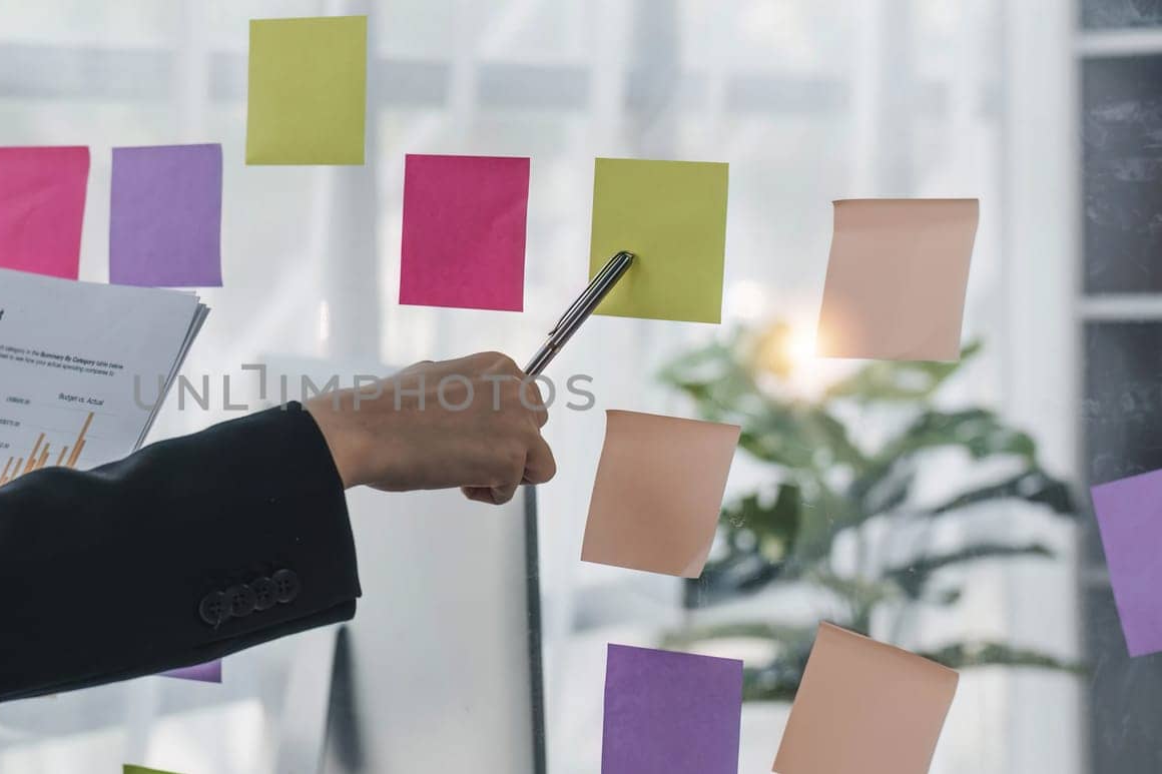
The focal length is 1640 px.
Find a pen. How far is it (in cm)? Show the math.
Location: (581, 311)
Edge pixels: (528, 375), (627, 251)
Apparent size = sqrt((627 - 528)**2 + (375 - 251)**2) = 159 px
True size ~ 7.6 cm
Distance from the camera = focal length * true size / apparent size = 1640 * 7.6 / 159 = 78.4 cm
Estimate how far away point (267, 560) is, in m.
0.660
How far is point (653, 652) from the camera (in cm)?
81.2
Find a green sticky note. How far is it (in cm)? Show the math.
Location: (662, 237)
Edge pixels: (648, 160), (678, 319)
Apparent size = sqrt((678 - 648)**2 + (319 - 160)**2) = 162 px
True size ~ 7.8 cm
Distance from the camera = focal length * true size / apparent size = 1640 * 7.8 / 162 = 79.0 cm
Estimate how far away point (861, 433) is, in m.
0.772
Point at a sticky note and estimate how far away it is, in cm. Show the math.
Location: (897, 279)
Edge pixels: (859, 357), (935, 199)
Apparent size = sqrt((935 - 859)**2 + (357 - 199)**2) = 175 px
True size ~ 8.1 cm
Distance from the camera = focal length * true size / apparent size = 1640 * 8.1 / 175 = 75.9 cm
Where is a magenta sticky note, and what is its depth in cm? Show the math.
Location: (464, 231)
Edge pixels: (459, 306), (469, 155)
Apparent size = sqrt((469 - 459)**2 + (306 - 155)**2) = 151 px
True size ~ 7.7 cm
Distance from the camera = focal length * true size / apparent size = 1640 * 7.7 / 151 = 83.6 cm
